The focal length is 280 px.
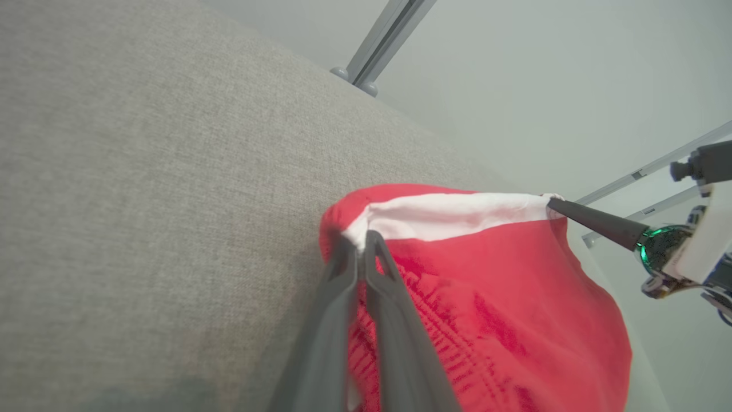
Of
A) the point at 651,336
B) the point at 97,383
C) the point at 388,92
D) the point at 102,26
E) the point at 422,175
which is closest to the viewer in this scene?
the point at 97,383

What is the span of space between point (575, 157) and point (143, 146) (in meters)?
1.039

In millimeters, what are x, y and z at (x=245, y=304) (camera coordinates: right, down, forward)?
(-43, 40, 103)

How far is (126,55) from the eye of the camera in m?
0.133

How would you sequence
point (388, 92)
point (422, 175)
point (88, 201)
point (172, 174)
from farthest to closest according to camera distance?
point (388, 92)
point (422, 175)
point (172, 174)
point (88, 201)

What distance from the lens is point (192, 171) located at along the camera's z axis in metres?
0.119

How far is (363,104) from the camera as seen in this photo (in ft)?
0.852

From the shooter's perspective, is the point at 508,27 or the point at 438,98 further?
the point at 438,98

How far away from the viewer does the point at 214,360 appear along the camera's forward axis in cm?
8.9

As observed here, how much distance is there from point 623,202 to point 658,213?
3.94 inches

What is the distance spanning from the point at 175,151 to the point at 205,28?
0.386ft

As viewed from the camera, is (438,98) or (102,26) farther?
(438,98)

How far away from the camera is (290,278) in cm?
11.8

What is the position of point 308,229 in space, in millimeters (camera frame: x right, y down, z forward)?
(-26, 16, 137)

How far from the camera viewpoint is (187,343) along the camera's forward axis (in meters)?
0.087

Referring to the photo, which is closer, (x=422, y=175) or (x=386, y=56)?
(x=422, y=175)

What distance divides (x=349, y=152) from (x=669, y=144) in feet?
3.710

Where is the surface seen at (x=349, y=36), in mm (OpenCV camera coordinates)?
(-23, -291, 516)

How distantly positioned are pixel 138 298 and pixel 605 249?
4.045 ft

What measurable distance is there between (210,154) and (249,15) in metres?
0.455

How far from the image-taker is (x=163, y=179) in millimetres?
110

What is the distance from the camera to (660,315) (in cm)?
75.7

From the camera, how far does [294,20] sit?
1.585ft
